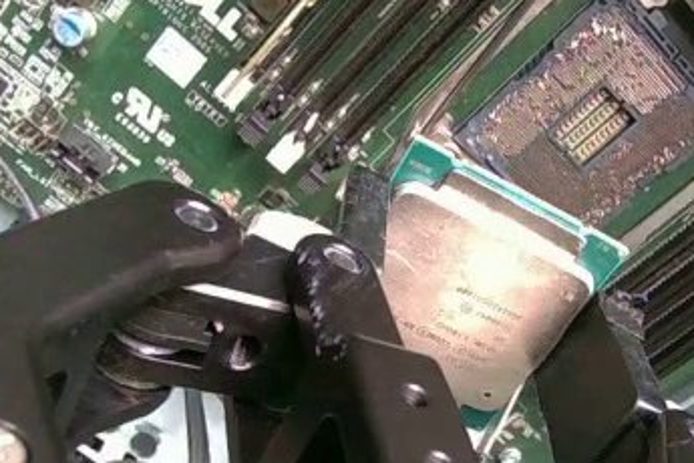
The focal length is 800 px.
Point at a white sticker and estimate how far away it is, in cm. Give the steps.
Location: (176, 57)
Opposite edges: (157, 42), (197, 73)
Span in pixels = sqrt((197 - 157)^2 + (73 - 42)^2) = 51 px
True span: about 1.3 cm
Depth = focal length * true span / span in pixels = 800 * 1.3 / 51 = 20.4 cm
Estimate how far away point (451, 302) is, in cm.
14.7
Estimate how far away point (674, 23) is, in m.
0.207
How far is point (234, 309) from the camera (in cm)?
10.8
